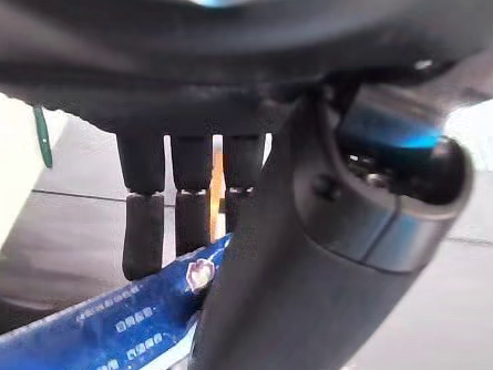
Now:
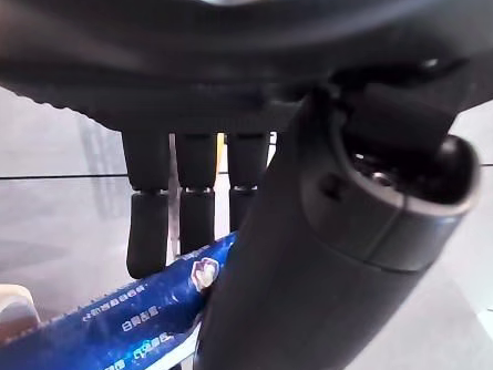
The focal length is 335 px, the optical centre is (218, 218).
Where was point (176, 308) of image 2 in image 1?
on the gripper
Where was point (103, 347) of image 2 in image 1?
on the gripper
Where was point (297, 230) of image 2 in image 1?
moved
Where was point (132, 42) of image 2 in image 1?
on the gripper
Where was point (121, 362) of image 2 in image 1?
on the gripper
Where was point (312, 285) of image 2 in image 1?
on the gripper
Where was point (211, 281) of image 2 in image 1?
on the gripper
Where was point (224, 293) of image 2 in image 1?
on the gripper
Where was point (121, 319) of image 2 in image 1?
on the gripper
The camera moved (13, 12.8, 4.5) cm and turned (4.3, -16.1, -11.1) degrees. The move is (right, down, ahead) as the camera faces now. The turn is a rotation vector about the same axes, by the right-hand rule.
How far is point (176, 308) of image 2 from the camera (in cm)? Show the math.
Match in image 1: it moves with the camera, so can't triangulate
Estimated depth: about 7.1 cm
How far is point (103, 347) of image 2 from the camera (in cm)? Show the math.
Match in image 1: it moves with the camera, so can't triangulate
Estimated depth: about 7.0 cm
